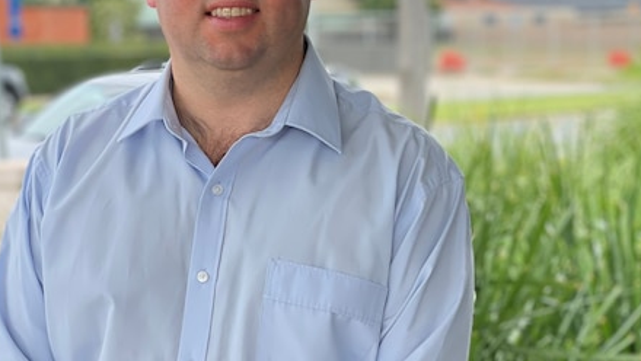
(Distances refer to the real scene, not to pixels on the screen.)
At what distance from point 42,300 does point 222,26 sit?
1.29 ft

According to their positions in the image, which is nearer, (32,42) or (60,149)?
(60,149)

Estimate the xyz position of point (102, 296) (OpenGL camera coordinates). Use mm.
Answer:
(-234, -125, -1499)

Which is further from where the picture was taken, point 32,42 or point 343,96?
point 32,42

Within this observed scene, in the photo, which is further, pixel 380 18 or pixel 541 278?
pixel 380 18

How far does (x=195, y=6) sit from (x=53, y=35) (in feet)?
96.6

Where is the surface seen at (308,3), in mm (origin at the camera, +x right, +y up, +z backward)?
(-13, 192, -1520)

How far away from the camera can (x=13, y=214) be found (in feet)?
5.23

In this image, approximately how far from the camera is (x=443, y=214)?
1509mm

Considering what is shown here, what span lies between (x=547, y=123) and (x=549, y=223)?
4.08 feet

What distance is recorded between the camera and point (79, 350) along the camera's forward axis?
1.54 meters

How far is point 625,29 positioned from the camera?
24.6 metres

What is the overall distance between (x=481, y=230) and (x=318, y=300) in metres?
1.63

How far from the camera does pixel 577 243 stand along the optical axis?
3.38 m

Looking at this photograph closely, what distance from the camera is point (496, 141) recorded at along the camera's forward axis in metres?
5.05

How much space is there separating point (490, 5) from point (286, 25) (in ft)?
135

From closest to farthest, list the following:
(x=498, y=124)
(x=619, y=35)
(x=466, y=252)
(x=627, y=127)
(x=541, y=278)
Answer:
(x=466, y=252) < (x=541, y=278) < (x=498, y=124) < (x=627, y=127) < (x=619, y=35)

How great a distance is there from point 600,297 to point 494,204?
1.69ft

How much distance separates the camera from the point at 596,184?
4.11 m

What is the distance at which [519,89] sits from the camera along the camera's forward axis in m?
21.6

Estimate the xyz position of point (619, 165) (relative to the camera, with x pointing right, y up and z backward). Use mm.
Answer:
(954, 49, -4533)

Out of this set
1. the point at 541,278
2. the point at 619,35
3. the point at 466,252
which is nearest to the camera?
the point at 466,252

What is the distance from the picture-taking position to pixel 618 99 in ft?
26.9
